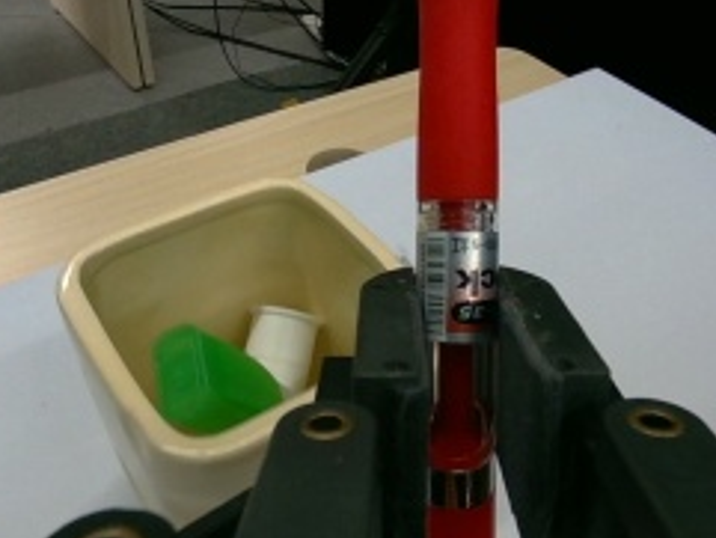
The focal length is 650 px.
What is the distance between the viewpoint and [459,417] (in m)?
0.091

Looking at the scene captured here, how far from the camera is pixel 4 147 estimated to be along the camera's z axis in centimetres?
154.5

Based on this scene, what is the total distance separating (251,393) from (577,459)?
3.97 inches

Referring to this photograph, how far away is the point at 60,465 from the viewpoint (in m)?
0.257

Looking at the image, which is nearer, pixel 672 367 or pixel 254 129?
pixel 672 367

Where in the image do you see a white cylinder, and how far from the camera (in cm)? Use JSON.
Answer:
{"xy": [283, 346], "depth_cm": 22.0}

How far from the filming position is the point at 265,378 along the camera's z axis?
0.173 m

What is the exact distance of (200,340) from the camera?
0.160 meters

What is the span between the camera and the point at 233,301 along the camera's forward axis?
0.231m

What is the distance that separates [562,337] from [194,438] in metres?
0.094

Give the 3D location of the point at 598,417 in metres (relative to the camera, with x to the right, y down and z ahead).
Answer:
(0.027, 0.017, 0.071)

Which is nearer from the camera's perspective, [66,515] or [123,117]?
[66,515]

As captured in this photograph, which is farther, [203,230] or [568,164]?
[568,164]

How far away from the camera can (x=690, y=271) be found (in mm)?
359

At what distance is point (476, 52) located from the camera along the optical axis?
93mm

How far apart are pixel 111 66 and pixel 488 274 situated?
1977mm

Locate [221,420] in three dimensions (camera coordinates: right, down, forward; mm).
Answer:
(-31, 35, 150)

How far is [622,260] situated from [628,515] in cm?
33.0
